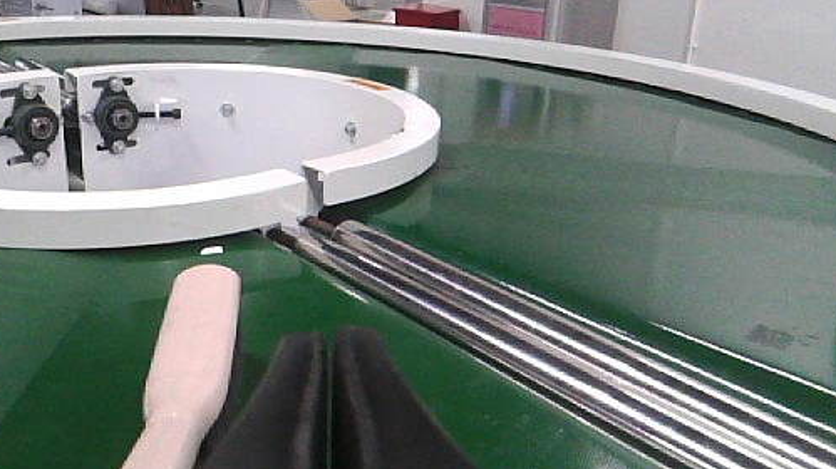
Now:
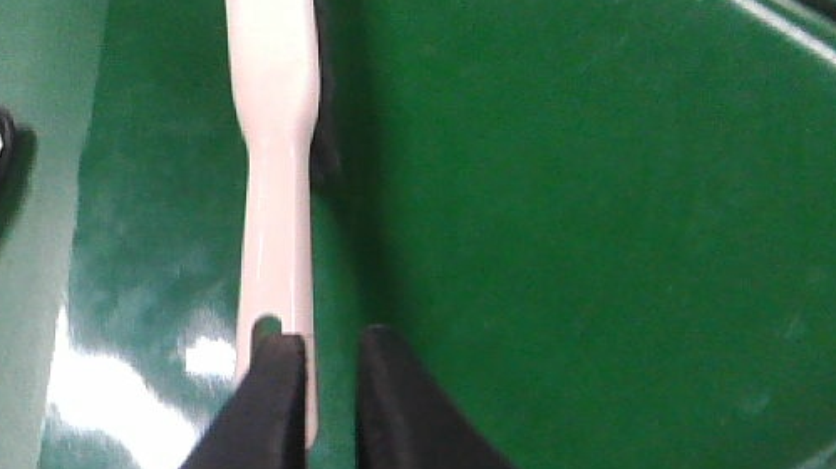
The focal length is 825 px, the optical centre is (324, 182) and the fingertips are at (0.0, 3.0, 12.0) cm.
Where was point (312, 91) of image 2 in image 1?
[220, 389]
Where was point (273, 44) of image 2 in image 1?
[195, 358]
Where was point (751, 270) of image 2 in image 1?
out of view
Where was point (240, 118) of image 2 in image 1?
[147, 401]
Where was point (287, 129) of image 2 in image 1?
[190, 408]
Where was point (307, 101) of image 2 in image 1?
[214, 394]
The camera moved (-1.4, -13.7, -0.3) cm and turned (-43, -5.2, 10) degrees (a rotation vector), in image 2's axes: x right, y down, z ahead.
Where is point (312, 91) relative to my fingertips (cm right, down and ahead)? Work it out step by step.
Match in image 1: (220, 389)
Lens distortion: small
With the camera's turn undone = (220, 389) rotated by (43, 5.2, -10) degrees = (273, -259)
Shift in y = -259 - 91 = -350 px
Pixels from centre = -259 - 182 = -441 px
Depth = (focal length * move down - pixels from centre * move ahead) / shift = (825 * (-13.7) - (-441) * (-0.3)) / (-350) = (-11302.5 - 132.3) / (-350) = -11434.8 / (-350) = 32.7 cm
Right of the camera = (x - centre x) * depth / focal length = (312 - 324) * 32.7 / 825 = -0.5 cm
Down from the camera = (y - centre y) * depth / focal length = (91 - 182) * 32.7 / 825 = -3.6 cm
Offset = (right, down, depth) - fingertips = (-0.5, -3.6, 32.7) - (0.0, 3.0, 12.0) = (-0.5, -6.6, 20.7) cm
Is that point where the fingertips would close? no
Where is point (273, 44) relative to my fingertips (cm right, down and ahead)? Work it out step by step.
Match in image 1: (195, 358)
Lens distortion: small
With the camera's turn undone = (195, 358) rotated by (43, 5.2, -10) degrees = (238, -291)
Shift in y = -291 - 44 = -335 px
Pixels from centre = -291 - 182 = -473 px
Depth = (focal length * move down - pixels from centre * move ahead) / shift = (825 * (-13.7) - (-473) * (-0.3)) / (-335) = (-11302.5 - 141.9) / (-335) = -11444.4 / (-335) = 34.2 cm
Right of the camera = (x - centre x) * depth / focal length = (273 - 324) * 34.2 / 825 = -2.1 cm
Down from the camera = (y - centre y) * depth / focal length = (44 - 182) * 34.2 / 825 = -5.7 cm
Offset = (right, down, depth) - fingertips = (-2.1, -5.7, 34.2) - (0.0, 3.0, 12.0) = (-2.1, -8.7, 22.2) cm
Is that point where the fingertips would close? no
